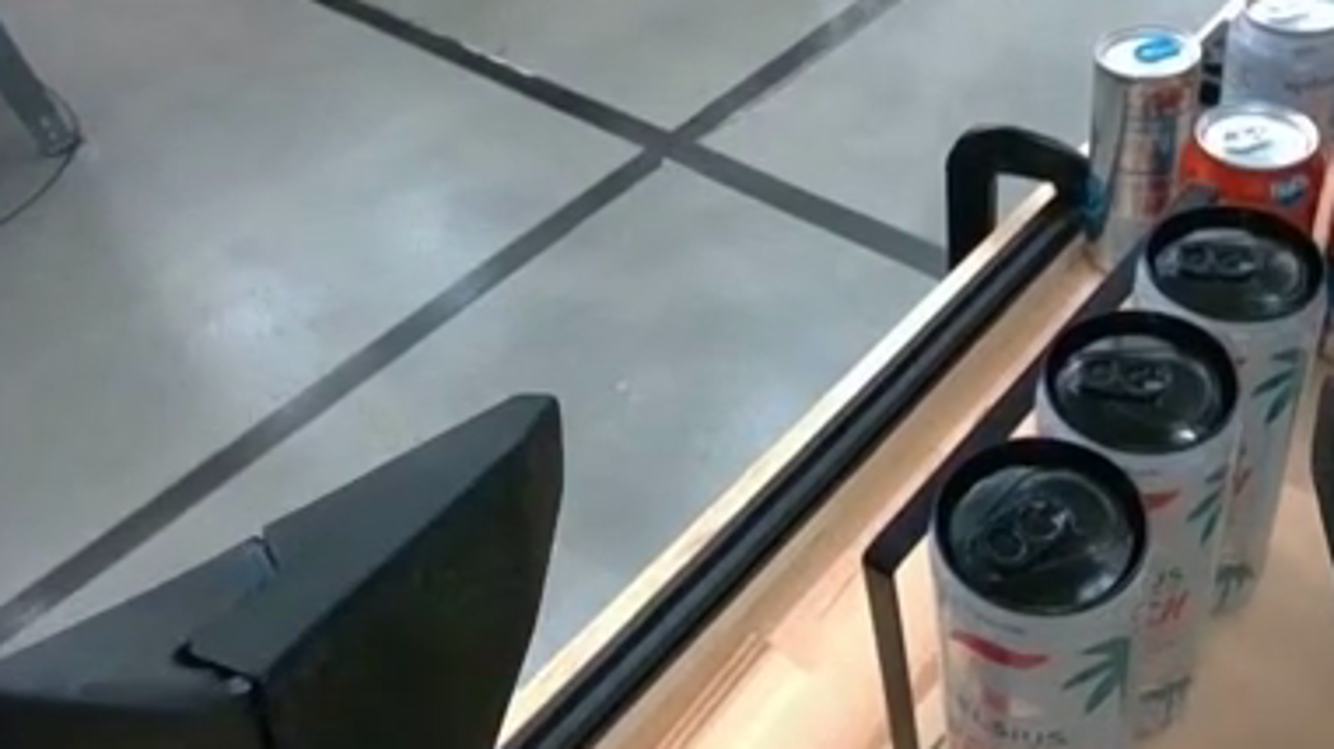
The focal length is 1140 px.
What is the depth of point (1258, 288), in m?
0.348
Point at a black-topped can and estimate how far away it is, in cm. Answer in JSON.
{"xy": [1234, 264], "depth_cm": 35.7}
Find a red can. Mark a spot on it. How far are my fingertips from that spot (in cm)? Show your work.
Where the fingertips would meet: pixel (914, 448), depth ≈ 11.0 cm
Red can: pixel (1258, 148), depth ≈ 51.9 cm
Ahead = object depth − fingertip depth = 51.9 − 11.0 = 40.9 cm
Right of the fingertips ≈ 19.6 cm
Down from the fingertips ≈ -6.6 cm
Straight-line distance = √(ahead² + right² + down²) = √(40.9² + 19.6² + (-6.6)²) = 45.8 cm
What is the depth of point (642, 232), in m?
2.144
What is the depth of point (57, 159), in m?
2.584
